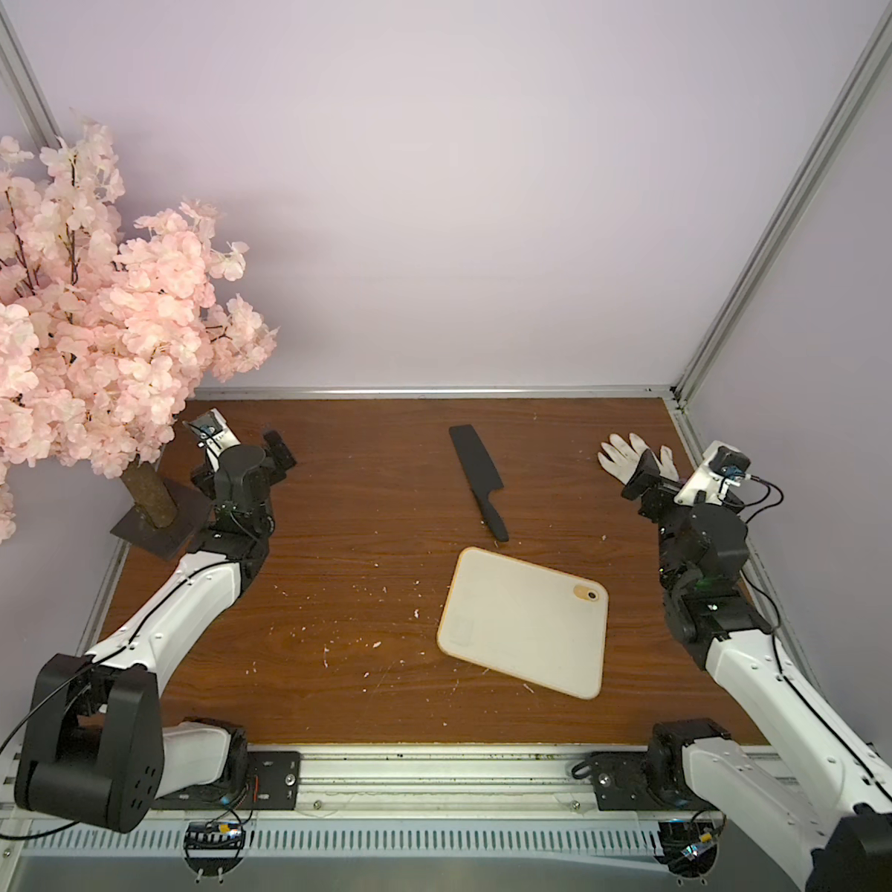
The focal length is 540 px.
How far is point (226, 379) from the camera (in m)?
0.79
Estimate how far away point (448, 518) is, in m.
1.03
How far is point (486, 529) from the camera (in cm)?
100.5
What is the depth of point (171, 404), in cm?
67.6
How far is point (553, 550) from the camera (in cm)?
98.2
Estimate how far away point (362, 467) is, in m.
1.10
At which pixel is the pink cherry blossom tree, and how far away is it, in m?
(125, 317), 0.652 m
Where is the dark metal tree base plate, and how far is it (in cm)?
(134, 528), 102.4 cm
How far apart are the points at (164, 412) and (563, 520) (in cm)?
73.0
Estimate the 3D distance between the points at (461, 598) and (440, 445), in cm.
34.3
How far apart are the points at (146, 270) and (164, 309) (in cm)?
5.1
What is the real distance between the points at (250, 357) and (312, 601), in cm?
42.9
